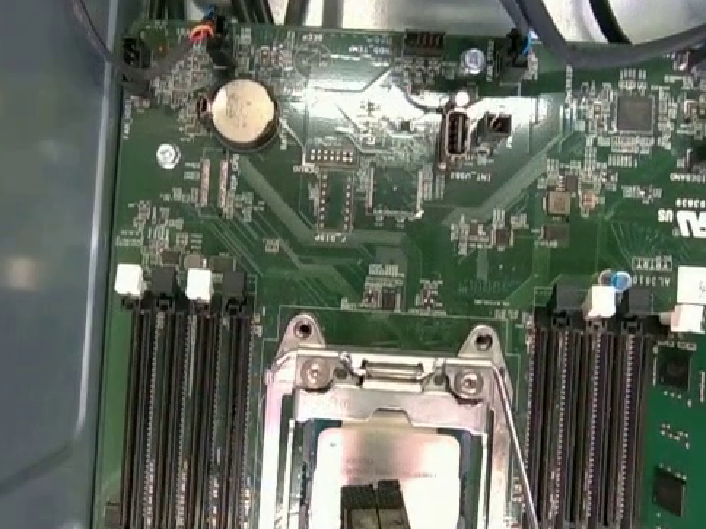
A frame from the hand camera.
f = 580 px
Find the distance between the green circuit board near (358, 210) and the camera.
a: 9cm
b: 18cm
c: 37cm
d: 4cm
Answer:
b
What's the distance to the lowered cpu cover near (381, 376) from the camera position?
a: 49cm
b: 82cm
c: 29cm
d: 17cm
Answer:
d
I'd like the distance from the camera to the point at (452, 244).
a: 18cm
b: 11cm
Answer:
a
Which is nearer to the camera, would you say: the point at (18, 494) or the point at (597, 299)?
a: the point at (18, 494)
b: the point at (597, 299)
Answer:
a
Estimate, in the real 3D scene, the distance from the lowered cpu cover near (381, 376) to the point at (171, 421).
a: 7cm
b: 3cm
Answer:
a
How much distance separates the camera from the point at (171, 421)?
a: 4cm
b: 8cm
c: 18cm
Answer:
c
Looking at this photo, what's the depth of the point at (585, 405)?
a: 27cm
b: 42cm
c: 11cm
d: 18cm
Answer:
d
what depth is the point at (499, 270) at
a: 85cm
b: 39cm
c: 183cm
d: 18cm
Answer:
d
